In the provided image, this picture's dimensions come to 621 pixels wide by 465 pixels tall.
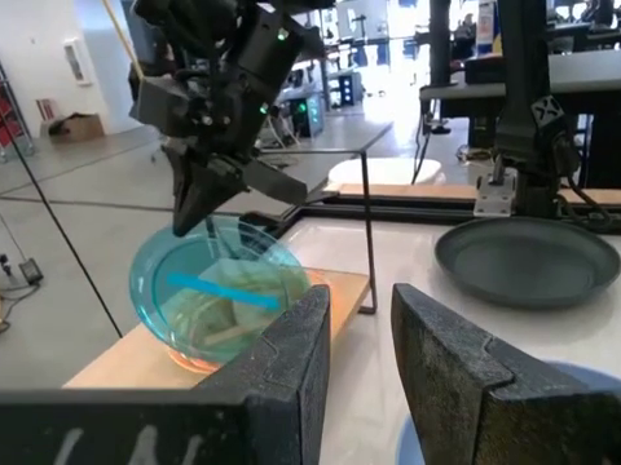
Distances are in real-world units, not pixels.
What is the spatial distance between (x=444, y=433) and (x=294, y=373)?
0.103ft

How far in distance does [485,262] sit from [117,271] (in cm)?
240.9

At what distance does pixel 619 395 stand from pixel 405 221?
2.069 feet

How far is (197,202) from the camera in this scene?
370 millimetres

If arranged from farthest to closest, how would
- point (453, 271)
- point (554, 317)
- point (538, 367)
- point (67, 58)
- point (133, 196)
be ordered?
point (67, 58)
point (133, 196)
point (453, 271)
point (554, 317)
point (538, 367)

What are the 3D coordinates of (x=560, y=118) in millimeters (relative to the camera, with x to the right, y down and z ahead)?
(321, -147, 522)

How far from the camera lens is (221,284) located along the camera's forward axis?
380 mm

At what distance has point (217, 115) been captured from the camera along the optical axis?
0.33m

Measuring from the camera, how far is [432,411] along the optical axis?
7.7 cm

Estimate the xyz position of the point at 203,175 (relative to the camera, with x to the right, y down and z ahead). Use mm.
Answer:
(-90, -49, 358)

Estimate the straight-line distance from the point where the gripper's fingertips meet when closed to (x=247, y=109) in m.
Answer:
0.27

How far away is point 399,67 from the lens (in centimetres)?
444.4

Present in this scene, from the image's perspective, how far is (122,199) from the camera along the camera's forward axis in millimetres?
3661

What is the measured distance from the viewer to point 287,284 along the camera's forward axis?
0.38 metres

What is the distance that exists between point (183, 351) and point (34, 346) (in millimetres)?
2037

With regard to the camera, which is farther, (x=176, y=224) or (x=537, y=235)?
(x=537, y=235)

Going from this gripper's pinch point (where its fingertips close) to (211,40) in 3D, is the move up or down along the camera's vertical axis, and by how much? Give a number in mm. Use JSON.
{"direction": "up", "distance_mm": 169}

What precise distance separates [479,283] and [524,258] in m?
0.08

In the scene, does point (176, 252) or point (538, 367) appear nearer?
point (538, 367)

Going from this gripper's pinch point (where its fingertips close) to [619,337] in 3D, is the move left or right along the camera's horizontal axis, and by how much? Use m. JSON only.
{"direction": "right", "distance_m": 0.269}

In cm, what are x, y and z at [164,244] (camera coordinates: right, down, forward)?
(-13.2, 1.1, 38.6)

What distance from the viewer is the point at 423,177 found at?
135.9 cm

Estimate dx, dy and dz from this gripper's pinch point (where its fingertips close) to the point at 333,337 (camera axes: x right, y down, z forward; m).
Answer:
(0.005, 0.069, 0.243)

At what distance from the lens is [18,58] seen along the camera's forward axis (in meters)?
5.52

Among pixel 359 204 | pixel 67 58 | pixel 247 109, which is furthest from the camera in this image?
pixel 67 58

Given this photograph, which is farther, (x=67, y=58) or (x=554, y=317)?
(x=67, y=58)

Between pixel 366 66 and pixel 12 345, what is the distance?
3.96 meters
